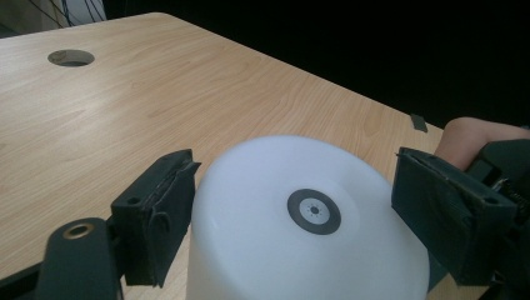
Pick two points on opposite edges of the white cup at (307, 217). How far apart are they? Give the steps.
Actual span ≈ 6.7 cm
Edges: (193, 217), (398, 217)
Span in pixels = 398 - 193 = 205 px
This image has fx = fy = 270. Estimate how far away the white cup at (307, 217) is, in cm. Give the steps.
Distance from the camera = focal length * actual span / span in pixels = 270 * 6.7 / 205 = 8.8 cm
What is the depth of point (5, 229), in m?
0.18
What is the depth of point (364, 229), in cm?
8.5
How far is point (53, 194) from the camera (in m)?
0.20
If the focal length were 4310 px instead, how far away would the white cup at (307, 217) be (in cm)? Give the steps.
Distance from the camera = focal length * actual span / span in pixels = 4310 * 6.7 / 205 = 140.9 cm
